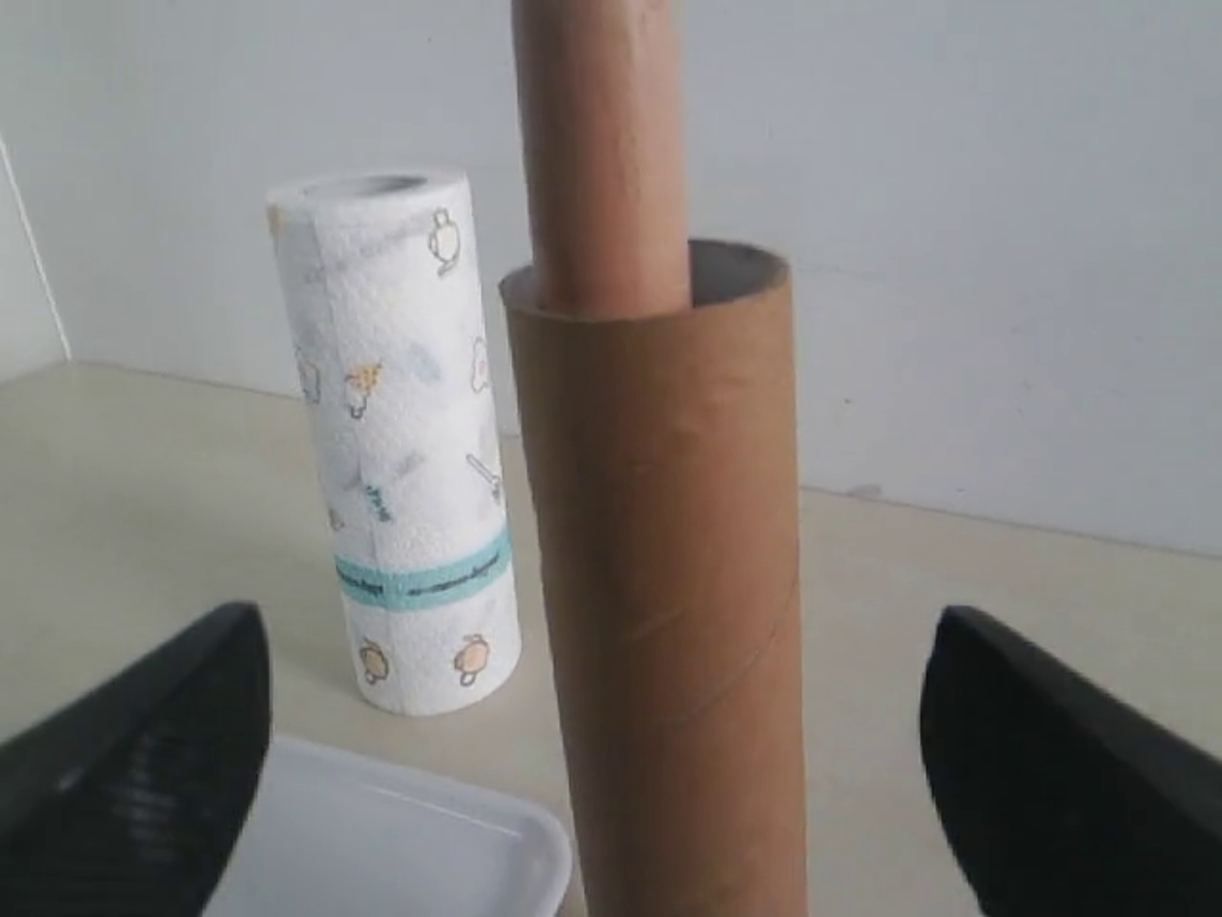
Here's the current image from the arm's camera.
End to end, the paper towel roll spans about 24.9 centimetres.
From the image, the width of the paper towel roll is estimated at 7.9 centimetres.
